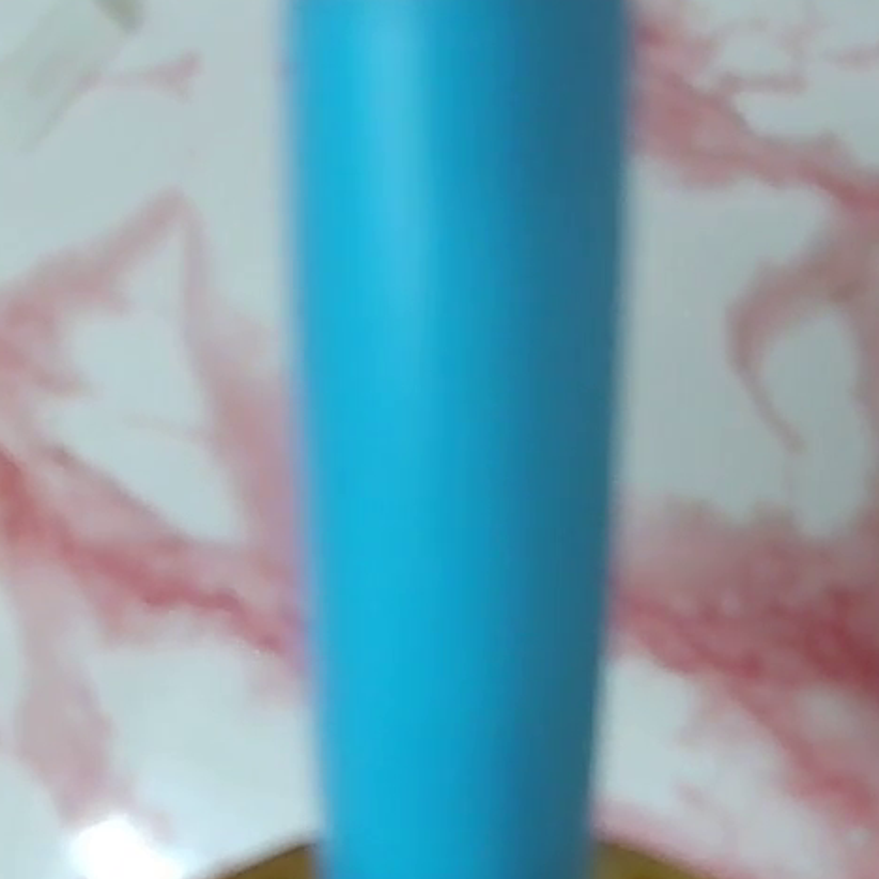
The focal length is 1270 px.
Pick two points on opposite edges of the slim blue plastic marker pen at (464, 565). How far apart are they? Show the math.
Physical size: about 1.3 cm
Edge pixels: (309, 569), (607, 563)
Apparent size = sqrt((607 - 309)^2 + (569 - 563)^2) = 298 px
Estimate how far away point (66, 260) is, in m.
0.238
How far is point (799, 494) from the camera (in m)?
0.192
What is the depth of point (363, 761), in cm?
5.5
